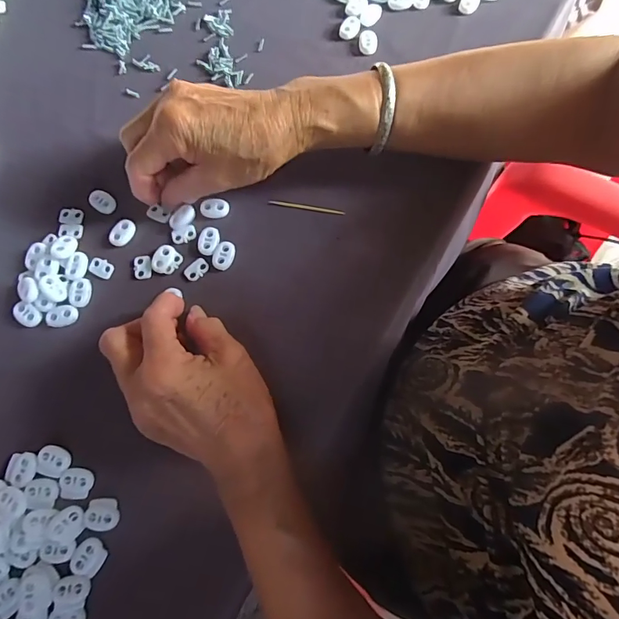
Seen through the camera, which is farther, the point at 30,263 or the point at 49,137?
the point at 49,137

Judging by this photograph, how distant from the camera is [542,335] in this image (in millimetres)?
268

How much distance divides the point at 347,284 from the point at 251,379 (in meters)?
0.111

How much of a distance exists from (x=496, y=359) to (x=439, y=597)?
17.6cm

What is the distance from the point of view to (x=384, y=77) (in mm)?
277

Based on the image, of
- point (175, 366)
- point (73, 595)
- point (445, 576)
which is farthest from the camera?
point (445, 576)

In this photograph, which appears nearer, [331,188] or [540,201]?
[331,188]

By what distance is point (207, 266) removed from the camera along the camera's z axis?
1.058ft

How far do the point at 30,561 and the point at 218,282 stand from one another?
221 mm

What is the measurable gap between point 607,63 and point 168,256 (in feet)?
1.052

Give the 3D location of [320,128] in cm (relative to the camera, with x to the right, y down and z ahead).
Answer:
(0.7, -12.0, 27.7)

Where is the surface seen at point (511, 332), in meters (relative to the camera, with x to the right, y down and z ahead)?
(0.140, 0.016, 0.287)

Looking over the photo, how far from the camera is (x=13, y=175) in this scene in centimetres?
34.4

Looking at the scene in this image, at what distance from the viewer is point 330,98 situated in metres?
0.272

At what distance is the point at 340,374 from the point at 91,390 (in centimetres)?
18.1

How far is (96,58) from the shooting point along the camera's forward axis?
376 mm

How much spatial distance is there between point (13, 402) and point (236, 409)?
0.592 ft

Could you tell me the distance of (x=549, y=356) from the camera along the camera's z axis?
25.9cm

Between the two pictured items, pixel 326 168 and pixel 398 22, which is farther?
pixel 398 22

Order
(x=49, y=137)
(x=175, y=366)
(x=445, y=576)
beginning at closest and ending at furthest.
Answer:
(x=175, y=366), (x=445, y=576), (x=49, y=137)

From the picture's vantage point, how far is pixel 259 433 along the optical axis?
0.803 ft

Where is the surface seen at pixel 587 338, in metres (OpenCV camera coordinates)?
(0.159, 0.016, 0.238)

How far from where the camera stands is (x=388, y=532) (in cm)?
31.7
